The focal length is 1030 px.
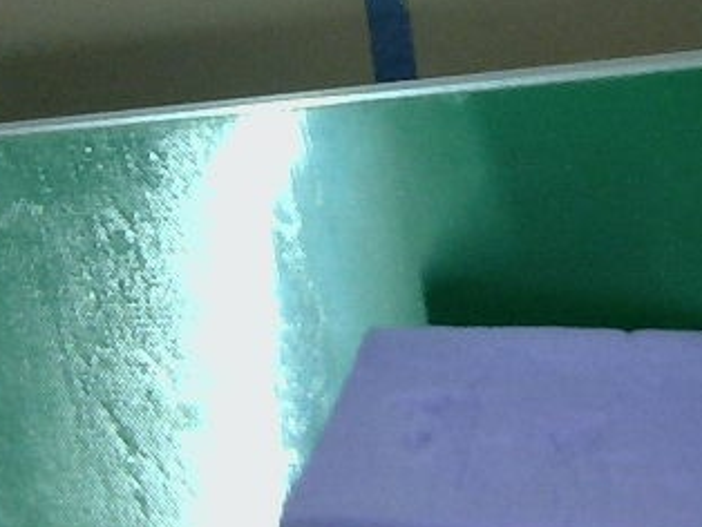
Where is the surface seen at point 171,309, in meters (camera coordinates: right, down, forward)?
(-0.032, 0.008, 0.193)

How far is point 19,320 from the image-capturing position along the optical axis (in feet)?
0.670

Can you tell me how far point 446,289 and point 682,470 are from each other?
0.062 metres

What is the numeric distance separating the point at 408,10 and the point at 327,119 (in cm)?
7.3

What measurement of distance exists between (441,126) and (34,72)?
142mm

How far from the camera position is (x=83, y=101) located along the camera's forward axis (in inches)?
10.55

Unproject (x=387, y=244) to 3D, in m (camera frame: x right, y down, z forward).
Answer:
(0.006, -0.003, 0.176)

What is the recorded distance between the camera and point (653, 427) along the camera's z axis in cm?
13.1

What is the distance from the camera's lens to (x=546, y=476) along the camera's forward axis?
0.123 metres

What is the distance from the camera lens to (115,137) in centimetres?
18.7

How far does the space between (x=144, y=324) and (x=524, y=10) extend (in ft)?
0.349

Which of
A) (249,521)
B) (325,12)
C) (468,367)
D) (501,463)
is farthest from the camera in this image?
(325,12)

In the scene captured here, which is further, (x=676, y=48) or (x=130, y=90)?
(x=130, y=90)

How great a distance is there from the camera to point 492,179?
0.167 m

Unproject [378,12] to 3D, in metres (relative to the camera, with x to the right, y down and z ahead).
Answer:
(0.006, -0.058, 0.237)

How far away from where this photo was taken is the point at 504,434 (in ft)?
0.433

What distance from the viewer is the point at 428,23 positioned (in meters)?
0.234

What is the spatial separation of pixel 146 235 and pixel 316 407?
4.3 centimetres

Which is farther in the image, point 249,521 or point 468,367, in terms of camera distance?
point 249,521

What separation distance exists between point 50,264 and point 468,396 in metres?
0.093

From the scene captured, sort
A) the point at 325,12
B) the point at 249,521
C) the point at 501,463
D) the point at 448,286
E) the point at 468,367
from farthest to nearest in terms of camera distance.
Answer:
the point at 325,12 > the point at 249,521 > the point at 448,286 > the point at 468,367 > the point at 501,463

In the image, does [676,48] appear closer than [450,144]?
No

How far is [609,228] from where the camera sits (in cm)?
16.3
